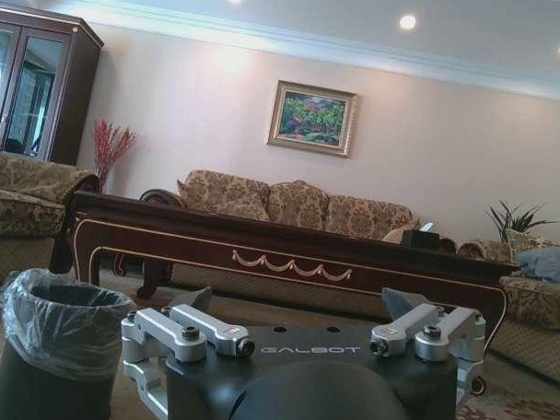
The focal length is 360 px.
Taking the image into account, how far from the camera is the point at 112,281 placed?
7.653 ft

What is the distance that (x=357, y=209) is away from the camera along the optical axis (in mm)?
3179

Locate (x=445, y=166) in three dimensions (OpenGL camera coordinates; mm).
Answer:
(1627, 432, -3538)

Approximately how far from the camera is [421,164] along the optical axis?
3.537 metres

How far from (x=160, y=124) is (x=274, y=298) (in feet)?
6.961

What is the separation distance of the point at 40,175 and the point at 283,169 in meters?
2.061

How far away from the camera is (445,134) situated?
357.0 cm

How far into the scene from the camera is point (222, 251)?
136.9cm

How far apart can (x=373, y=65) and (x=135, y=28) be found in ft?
7.955

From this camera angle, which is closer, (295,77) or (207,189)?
(207,189)

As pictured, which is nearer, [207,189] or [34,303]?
[34,303]

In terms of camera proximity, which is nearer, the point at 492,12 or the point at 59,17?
the point at 492,12

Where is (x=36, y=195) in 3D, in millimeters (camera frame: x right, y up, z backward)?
(-1283, 76, -1885)

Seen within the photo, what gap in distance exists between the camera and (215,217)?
4.325 ft

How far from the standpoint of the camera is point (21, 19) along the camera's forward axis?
3.158 m

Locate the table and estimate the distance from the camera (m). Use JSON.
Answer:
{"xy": [267, 232], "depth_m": 1.357}

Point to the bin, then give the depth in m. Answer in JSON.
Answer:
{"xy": [54, 349], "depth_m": 0.657}

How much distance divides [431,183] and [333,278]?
2.555m

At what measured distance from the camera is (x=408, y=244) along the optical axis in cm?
159.0
